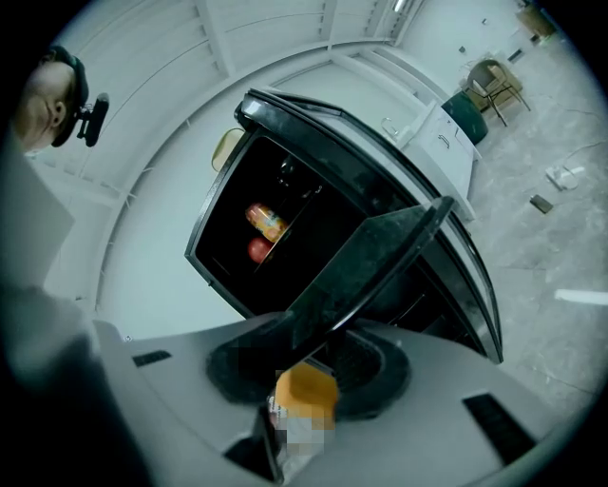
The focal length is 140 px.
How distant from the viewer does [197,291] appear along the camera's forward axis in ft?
3.081

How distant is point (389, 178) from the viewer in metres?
0.146

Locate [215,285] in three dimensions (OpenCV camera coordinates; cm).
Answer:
(-22.1, 10.4, 29.9)

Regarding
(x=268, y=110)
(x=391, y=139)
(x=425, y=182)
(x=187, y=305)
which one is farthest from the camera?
(x=391, y=139)

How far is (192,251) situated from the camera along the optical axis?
0.294 m

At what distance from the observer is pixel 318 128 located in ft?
0.486

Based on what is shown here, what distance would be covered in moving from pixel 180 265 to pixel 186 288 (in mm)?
195

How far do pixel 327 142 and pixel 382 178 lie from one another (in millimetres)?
80

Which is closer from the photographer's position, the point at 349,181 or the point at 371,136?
the point at 349,181

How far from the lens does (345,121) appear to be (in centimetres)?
36.4

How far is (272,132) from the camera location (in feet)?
0.687

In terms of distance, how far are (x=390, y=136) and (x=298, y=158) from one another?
1539mm

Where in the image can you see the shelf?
(370, 271)

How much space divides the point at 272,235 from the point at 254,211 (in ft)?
0.238

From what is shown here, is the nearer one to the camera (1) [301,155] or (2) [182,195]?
(1) [301,155]

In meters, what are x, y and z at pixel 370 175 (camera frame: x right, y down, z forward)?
(0.074, -0.080, 0.154)

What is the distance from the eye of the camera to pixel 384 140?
1.189ft

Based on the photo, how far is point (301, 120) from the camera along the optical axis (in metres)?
0.149
